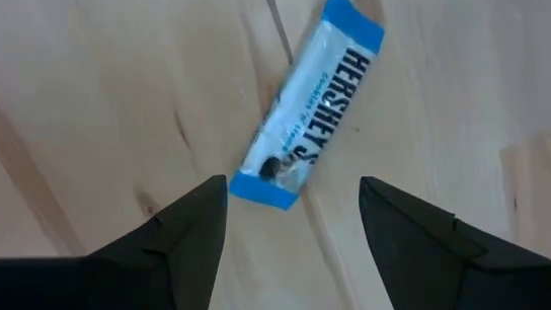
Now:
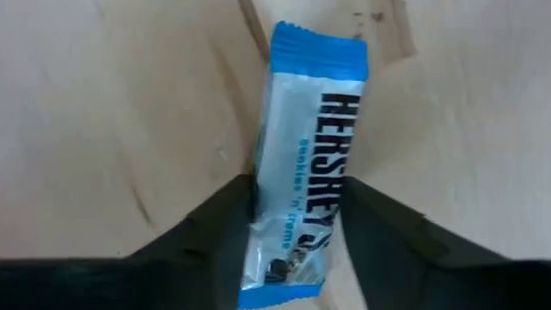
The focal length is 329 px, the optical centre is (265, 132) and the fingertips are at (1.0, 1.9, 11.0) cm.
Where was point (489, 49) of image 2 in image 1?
[439, 23]
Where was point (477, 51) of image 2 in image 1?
[430, 24]
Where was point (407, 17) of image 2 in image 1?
out of view
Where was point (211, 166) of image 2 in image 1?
[235, 103]
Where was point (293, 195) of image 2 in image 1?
[304, 110]
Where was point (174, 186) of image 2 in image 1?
[208, 117]
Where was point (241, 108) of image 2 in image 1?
[259, 72]
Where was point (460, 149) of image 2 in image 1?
[420, 99]
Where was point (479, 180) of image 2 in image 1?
[435, 125]
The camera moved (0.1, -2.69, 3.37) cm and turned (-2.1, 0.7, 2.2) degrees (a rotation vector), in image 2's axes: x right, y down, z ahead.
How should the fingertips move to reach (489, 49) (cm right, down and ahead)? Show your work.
Match in image 1: (439, 23)
Lens distortion: small
With the camera's turn undone = (439, 23) rotated by (2.1, -0.7, -2.2) degrees = (432, 4)
Shift in x = 432 − 489 = -57 px
Pixels from centre = 432 − 265 = 167 px
Depth = (focal length × move right − pixels from centre × move ahead) ÷ shift = (329 × 0.1 − 167 × 3.37) ÷ (-57) = (32.9 − 562.79) ÷ (-57) = -529.89 ÷ (-57) = 9.3 cm
Right of the camera = (x − centre x) × depth ÷ focal length = (489 − 265) × 9.3 ÷ 329 = 6.3 cm
Down from the camera = (y − centre y) × depth ÷ focal length = (49 − 132) × 9.3 ÷ 329 = -2.3 cm
Offset = (right, down, depth) − fingertips = (6.3, -2.3, 9.3) − (1.0, 1.9, 11.0) = (5.3, -4.2, -1.7) cm
Between the fingers? no
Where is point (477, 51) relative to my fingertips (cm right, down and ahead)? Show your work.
Match in image 1: (430, 24)
Lens distortion: small
With the camera's turn undone = (430, 24) rotated by (2.1, -0.7, -2.2) degrees = (423, 5)
Shift in x = 423 − 477 = -54 px
Pixels from centre = 423 − 265 = 158 px
Depth = (focal length × move right − pixels from centre × move ahead) ÷ shift = (329 × 0.1 − 158 × 3.37) ÷ (-54) = (32.9 − 532.46) ÷ (-54) = -499.56 ÷ (-54) = 9.3 cm
Right of the camera = (x − centre x) × depth ÷ focal length = (477 − 265) × 9.3 ÷ 329 = 6.0 cm
Down from the camera = (y − centre y) × depth ÷ focal length = (51 − 132) × 9.3 ÷ 329 = -2.3 cm
Offset = (right, down, depth) − fingertips = (6.0, -2.3, 9.3) − (1.0, 1.9, 11.0) = (5.0, -4.2, -1.7) cm
Between the fingers? no
